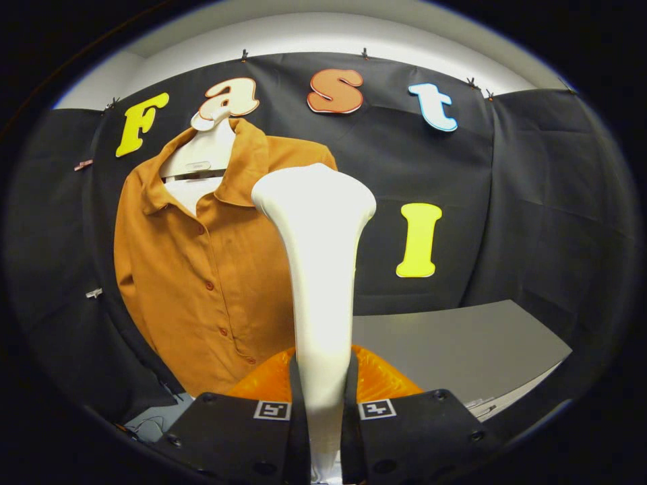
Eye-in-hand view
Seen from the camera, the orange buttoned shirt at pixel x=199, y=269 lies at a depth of 11 inches.
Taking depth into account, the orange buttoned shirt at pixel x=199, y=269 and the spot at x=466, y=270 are 36 inches apart.
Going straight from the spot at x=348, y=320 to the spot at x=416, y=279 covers 30 inches.
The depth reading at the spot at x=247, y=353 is 12 inches.
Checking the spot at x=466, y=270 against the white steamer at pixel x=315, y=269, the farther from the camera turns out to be the spot at x=466, y=270.
